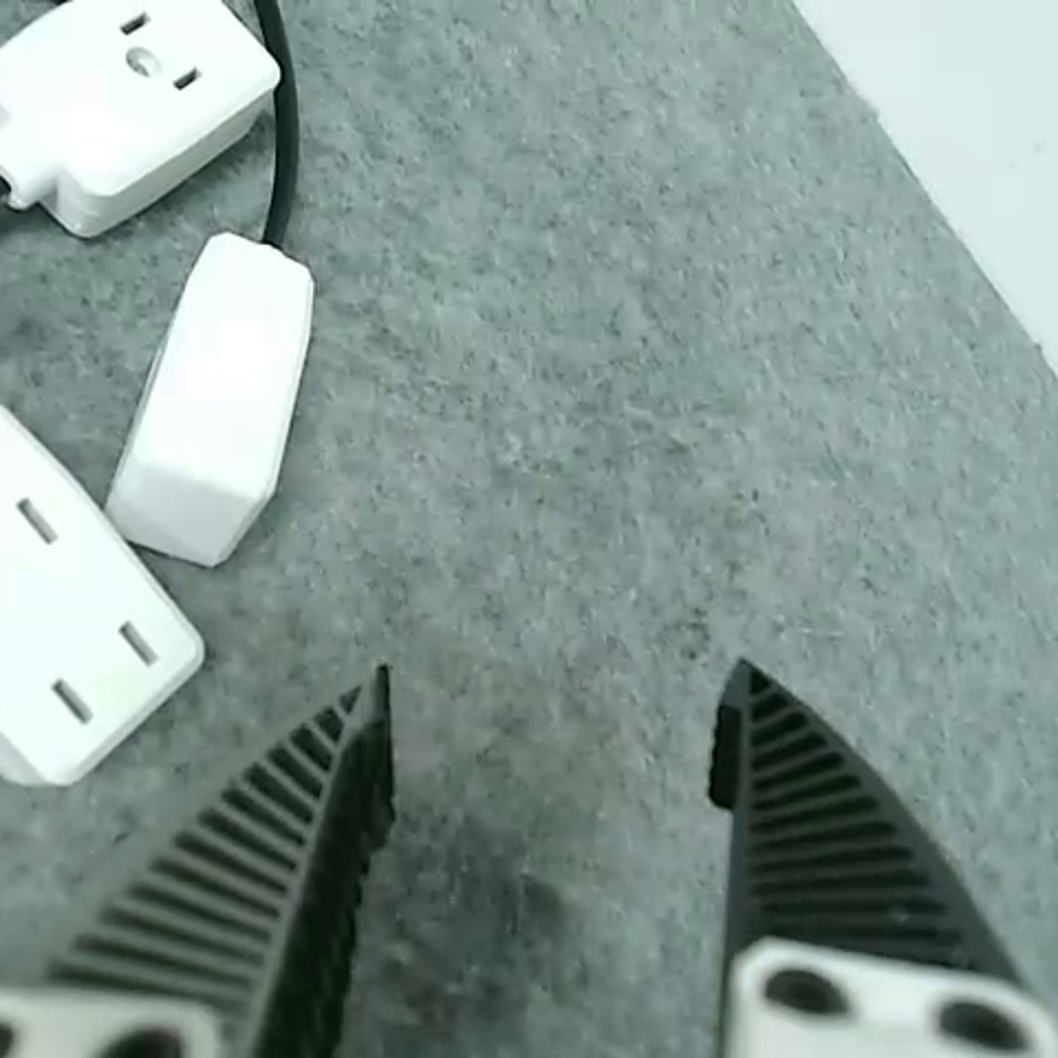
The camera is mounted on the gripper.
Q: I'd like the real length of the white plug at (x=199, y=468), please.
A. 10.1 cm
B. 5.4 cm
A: B
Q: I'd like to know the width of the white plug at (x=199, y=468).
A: 2.2 cm.
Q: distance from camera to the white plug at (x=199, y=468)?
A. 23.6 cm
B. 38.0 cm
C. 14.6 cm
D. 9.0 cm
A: C
